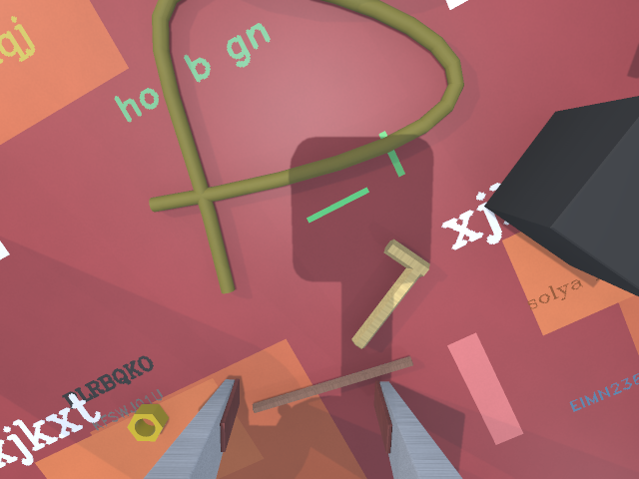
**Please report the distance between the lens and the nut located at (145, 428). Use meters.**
0.165

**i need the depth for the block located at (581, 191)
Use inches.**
3.9

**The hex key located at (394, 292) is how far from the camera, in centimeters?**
14.8

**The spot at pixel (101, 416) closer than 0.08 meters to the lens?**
No

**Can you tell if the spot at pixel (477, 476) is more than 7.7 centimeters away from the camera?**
Yes

